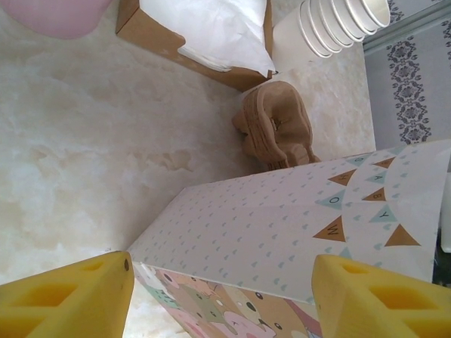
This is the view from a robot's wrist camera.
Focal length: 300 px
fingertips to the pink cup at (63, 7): 27.1 cm
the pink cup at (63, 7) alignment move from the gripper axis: 14.0 cm to the left; 7.8 cm up
